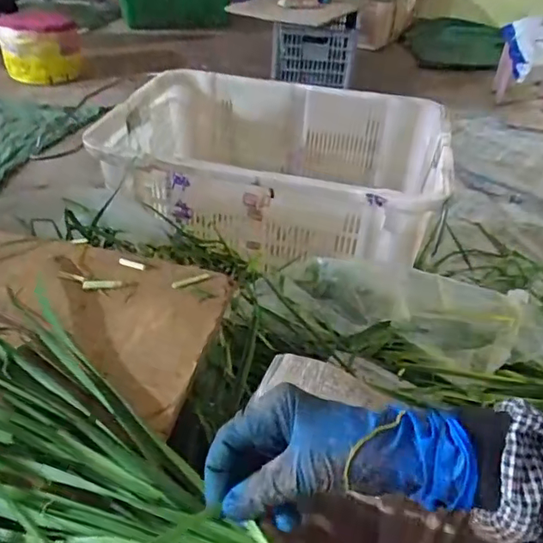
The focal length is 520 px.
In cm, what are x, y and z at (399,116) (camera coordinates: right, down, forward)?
(29.7, -36.0, 120.1)

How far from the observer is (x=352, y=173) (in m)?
1.363

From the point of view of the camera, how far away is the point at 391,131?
1247 mm

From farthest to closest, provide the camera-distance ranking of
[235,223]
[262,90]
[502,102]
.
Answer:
[502,102] > [262,90] > [235,223]

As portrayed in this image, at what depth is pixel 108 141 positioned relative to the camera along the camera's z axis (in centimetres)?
95.4

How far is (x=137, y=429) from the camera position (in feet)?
1.278

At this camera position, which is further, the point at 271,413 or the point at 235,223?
the point at 235,223

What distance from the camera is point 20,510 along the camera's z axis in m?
0.323

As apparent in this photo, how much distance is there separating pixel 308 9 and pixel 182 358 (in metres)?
1.925

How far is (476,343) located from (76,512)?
0.564 meters

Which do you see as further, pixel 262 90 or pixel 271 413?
pixel 262 90

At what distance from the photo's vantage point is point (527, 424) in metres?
0.302

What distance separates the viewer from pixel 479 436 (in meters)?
0.625

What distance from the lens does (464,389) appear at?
0.649 meters

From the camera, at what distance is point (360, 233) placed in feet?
3.044

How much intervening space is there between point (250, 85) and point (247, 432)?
1039 mm

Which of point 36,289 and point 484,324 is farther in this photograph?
point 484,324

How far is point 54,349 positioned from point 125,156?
525 millimetres

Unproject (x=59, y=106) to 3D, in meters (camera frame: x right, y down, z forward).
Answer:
(-0.758, -0.592, 1.850)

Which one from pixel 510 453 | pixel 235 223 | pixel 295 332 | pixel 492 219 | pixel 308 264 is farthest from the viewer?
pixel 492 219

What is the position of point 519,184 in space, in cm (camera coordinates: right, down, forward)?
(79.7, -28.0, 166.2)

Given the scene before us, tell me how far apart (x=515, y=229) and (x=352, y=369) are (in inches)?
39.33

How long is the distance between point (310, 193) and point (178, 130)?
53.3 centimetres
